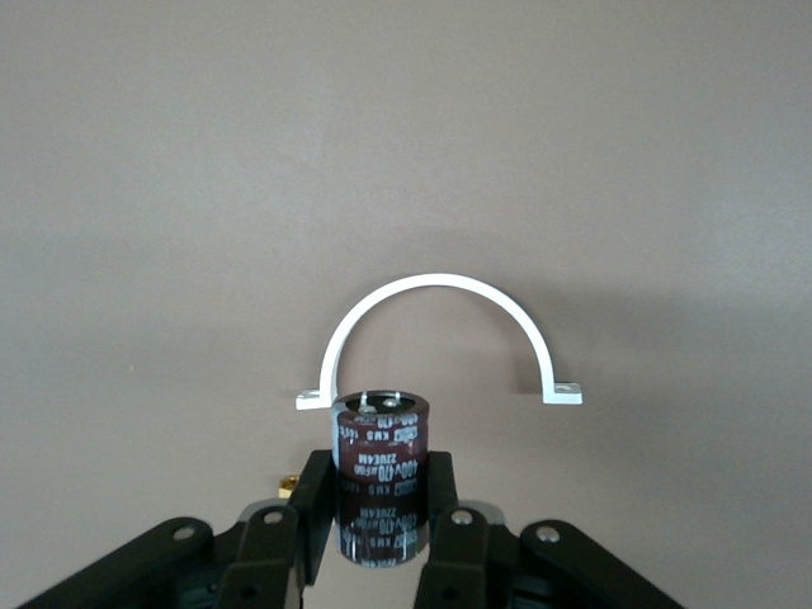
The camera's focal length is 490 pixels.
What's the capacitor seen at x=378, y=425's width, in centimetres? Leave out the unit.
2.5
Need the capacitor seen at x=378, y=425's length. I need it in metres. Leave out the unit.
0.051
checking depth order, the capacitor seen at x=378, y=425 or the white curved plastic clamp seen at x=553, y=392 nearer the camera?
capacitor
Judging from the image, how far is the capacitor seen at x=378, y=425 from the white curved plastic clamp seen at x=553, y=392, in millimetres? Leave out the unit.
220
